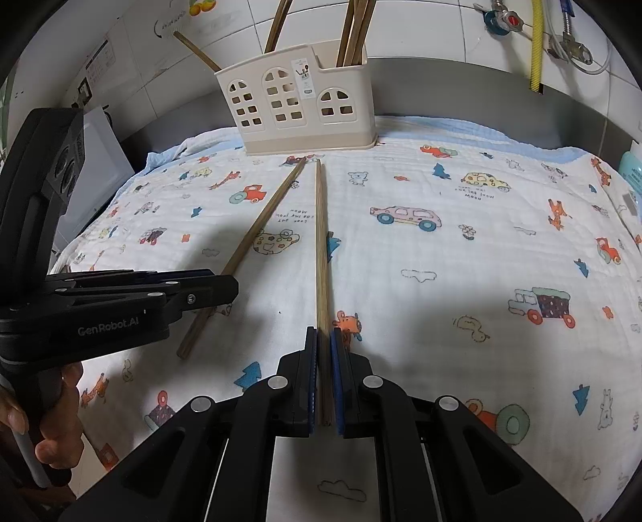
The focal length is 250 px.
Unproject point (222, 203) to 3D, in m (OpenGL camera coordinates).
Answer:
(-0.108, 0.077, -0.250)

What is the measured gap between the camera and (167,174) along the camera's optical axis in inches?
15.44

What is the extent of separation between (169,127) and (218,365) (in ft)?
1.845

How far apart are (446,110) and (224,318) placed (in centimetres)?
40.3

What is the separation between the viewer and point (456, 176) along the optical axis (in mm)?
204

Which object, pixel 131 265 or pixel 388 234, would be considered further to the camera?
pixel 131 265

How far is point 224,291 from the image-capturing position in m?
0.146

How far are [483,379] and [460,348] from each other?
22mm

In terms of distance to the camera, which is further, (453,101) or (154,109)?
(154,109)

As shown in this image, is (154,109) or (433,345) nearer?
(433,345)

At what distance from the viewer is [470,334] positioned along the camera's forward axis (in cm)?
11.3

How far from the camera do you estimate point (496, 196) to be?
177 millimetres

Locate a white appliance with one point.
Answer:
(96, 161)

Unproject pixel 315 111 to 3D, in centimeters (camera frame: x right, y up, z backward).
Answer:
(-0.6, 19.1, -24.7)

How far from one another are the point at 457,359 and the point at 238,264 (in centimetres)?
15.9

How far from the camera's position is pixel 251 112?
0.883 ft

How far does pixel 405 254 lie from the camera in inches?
6.15

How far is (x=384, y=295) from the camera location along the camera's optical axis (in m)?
0.140
